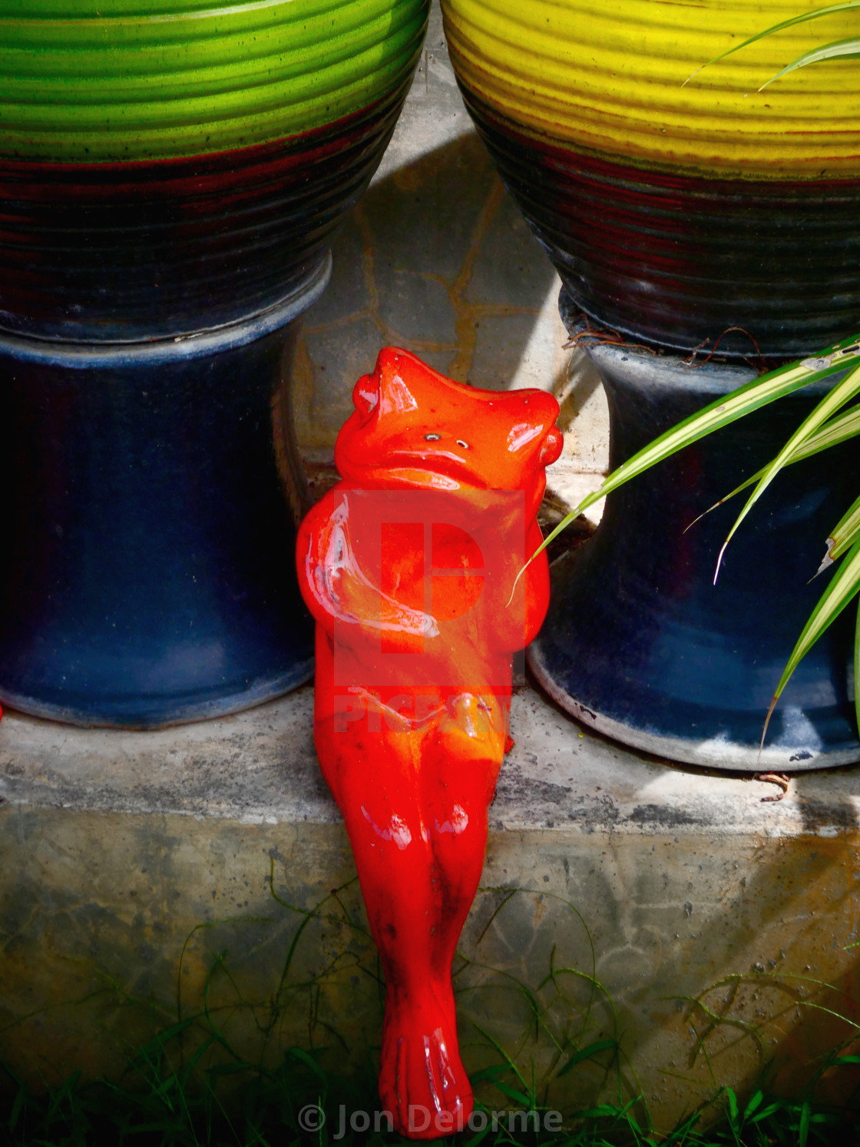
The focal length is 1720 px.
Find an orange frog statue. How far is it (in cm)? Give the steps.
Location: (423, 674)
Endpoints: (406, 1133), (434, 370)
Size in the image = √((434 - 406)² + (1133 - 370)²) = 764 px
Physical size ≈ 36.0 cm
Depth = focal length · physical size / size in the image = 1720 · 36.0 / 764 = 81.0 cm
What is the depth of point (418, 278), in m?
1.075
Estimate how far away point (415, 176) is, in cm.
104.3
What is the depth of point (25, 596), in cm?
90.7
